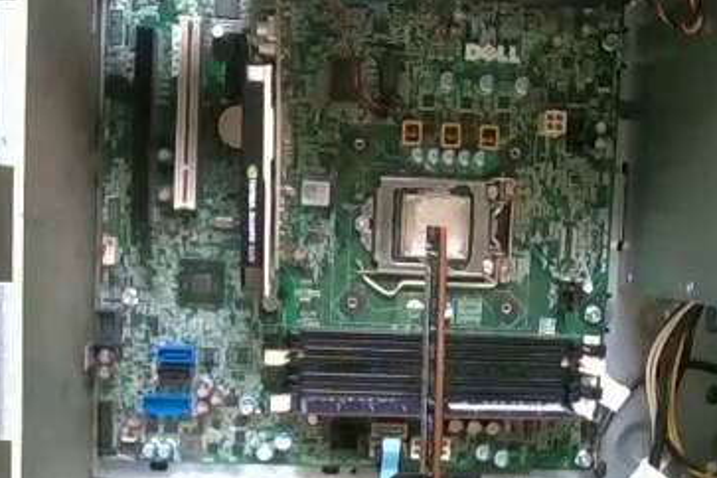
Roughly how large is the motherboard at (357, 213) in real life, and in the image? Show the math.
Actual size ≈ 24.6 cm
Edges: (100, 201), (609, 225)
Apparent size = √((609 − 100)² + (225 − 201)²) = 510 px
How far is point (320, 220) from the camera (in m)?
0.375
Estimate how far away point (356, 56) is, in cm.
36.9
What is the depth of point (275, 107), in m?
0.299
